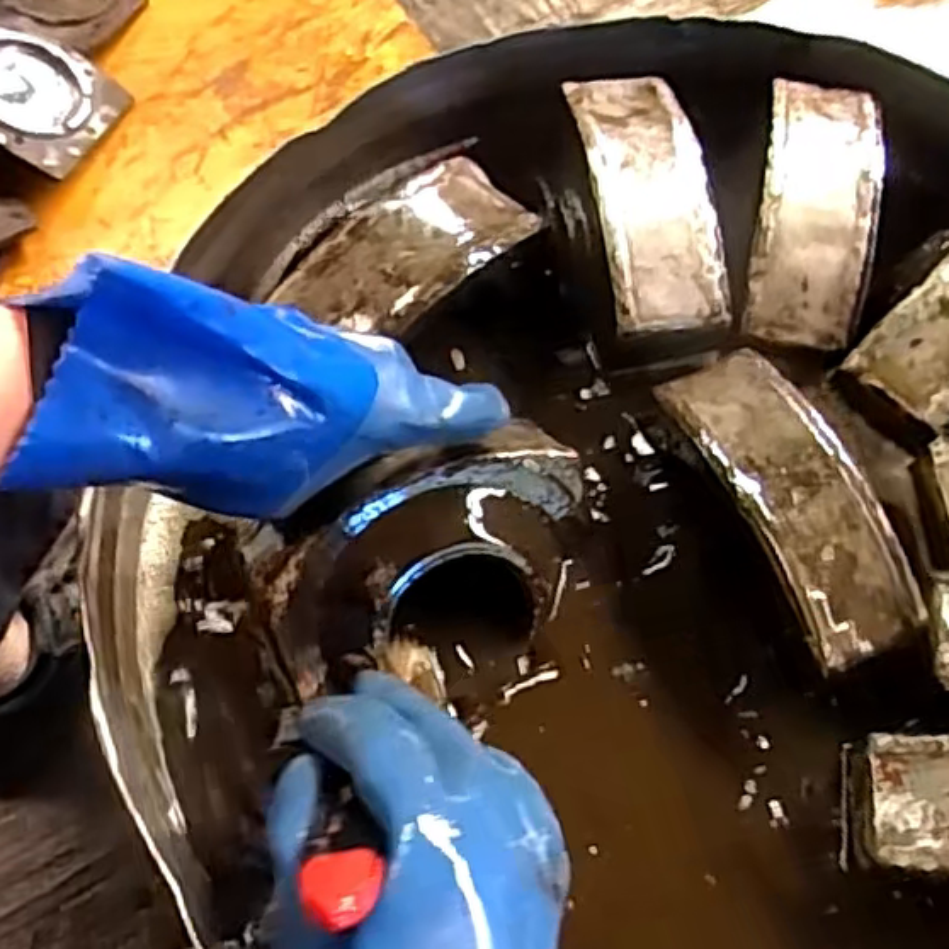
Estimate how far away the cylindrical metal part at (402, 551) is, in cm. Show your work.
Endpoints: (270, 606), (583, 506)
True span ≈ 15.4 cm
Span in the image = √((583 − 270)² + (606 − 506)²) = 329 px
Focal length ≈ 990 px
Distance = focal length × true span / span in the image = 990 × 15.4 / 329 = 46.3 cm
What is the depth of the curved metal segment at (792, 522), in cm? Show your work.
Endpoints: (714, 358), (891, 648)
True span ≈ 15.8 cm
Span in the image = √((891 − 714)² + (648 − 358)²) = 340 px
Distance = focal length × true span / span in the image = 990 × 15.8 / 340 = 46.0 cm
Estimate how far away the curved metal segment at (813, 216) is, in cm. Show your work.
Endpoints: (834, 88), (799, 346)
True span ≈ 13.8 cm
Span in the image = √((834 − 799)² + (346 − 88)²) = 260 px
Distance = focal length × true span / span in the image = 990 × 13.8 / 260 = 52.5 cm
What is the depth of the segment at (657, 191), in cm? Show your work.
Endpoints: (622, 79), (681, 331)
True span ≈ 13.4 cm
Span in the image = √((681 − 622)² + (331 − 79)²) = 259 px
Distance = focal length × true span / span in the image = 990 × 13.4 / 259 = 51.2 cm
